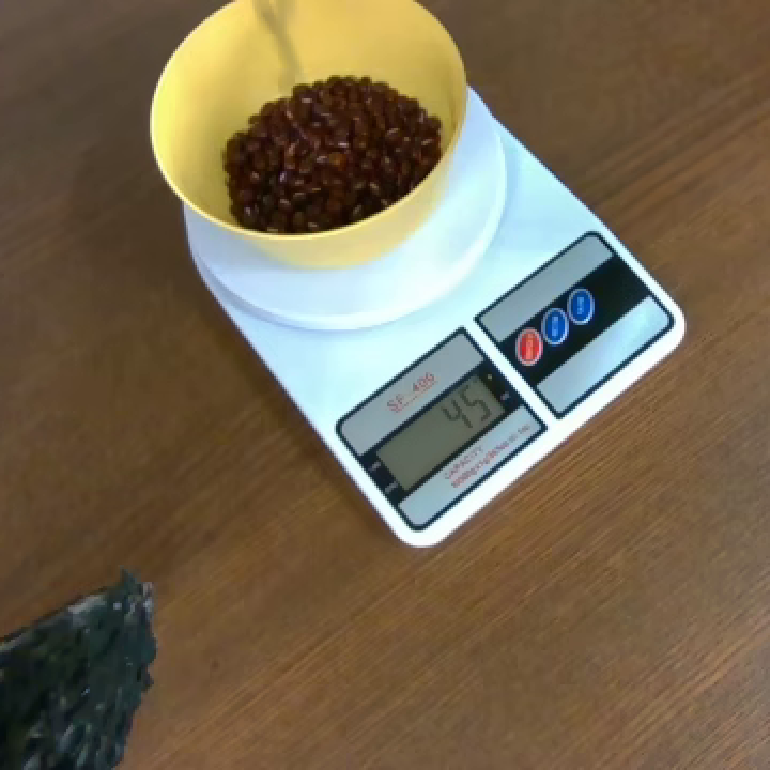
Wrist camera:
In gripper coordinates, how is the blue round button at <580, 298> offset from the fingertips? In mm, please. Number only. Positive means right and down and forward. [41, 25, 214]
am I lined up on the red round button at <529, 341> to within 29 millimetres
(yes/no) no
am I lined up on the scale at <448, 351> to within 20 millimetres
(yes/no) no
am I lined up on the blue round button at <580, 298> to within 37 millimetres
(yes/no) no
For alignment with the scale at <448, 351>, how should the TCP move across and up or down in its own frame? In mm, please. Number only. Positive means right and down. [-15, 43]
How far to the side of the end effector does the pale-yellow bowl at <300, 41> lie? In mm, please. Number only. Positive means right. -79
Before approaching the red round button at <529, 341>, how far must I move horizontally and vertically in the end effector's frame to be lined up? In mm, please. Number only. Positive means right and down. [19, 40]
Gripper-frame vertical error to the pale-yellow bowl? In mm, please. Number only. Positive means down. -75
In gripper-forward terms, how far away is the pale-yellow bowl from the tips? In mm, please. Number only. 259
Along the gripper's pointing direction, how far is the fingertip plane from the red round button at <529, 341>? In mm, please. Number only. 201
